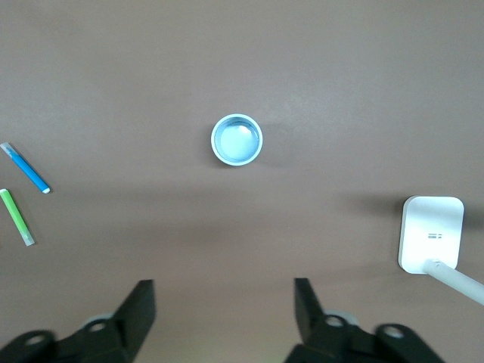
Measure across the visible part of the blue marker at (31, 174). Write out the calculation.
True size ≈ 13.4 cm
Endpoints: (3, 143), (48, 192)
Size in the image = sqrt((48 - 3)^2 + (192 - 143)^2) = 67 px
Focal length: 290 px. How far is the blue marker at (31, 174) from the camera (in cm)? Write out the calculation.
Depth = focal length * true size / size in the image = 290 * 13.4 / 67 = 58.0 cm
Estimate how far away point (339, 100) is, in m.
0.590
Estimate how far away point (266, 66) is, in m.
0.583
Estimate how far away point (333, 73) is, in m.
0.583
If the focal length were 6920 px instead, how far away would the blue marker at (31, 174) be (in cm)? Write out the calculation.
Depth = focal length * true size / size in the image = 6920 * 13.4 / 67 = 1384.0 cm
